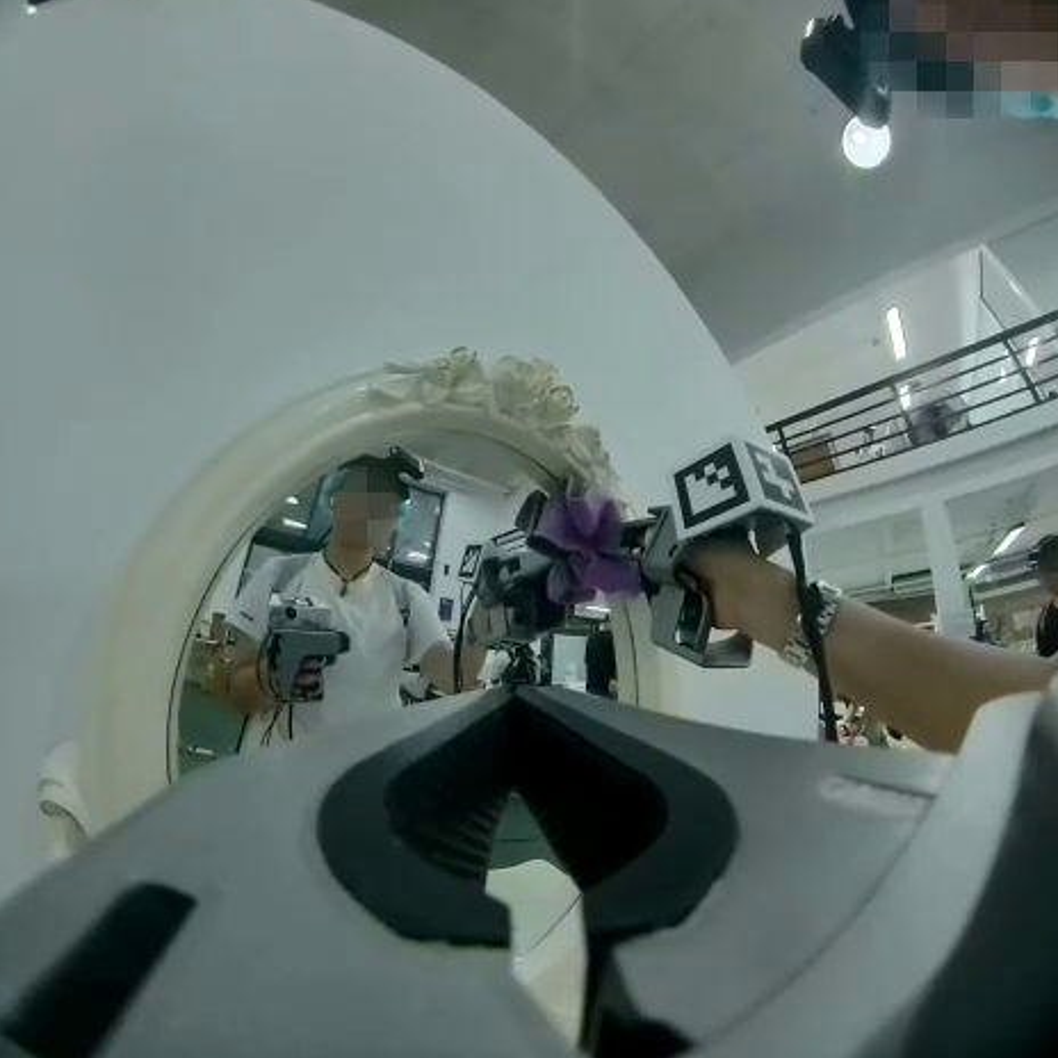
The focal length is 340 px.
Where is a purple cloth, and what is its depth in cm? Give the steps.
Position in the image: (580, 527)
Edge pixels: (564, 495), (597, 592)
Size in pixels = √((597 - 564)² + (592 - 495)²) = 102 px
True size ≈ 10.8 cm
Depth = focal length × true size / size in pixels = 340 × 10.8 / 102 = 36.0 cm
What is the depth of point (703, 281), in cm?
347.4
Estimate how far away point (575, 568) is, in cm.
36.0
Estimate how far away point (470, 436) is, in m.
0.329
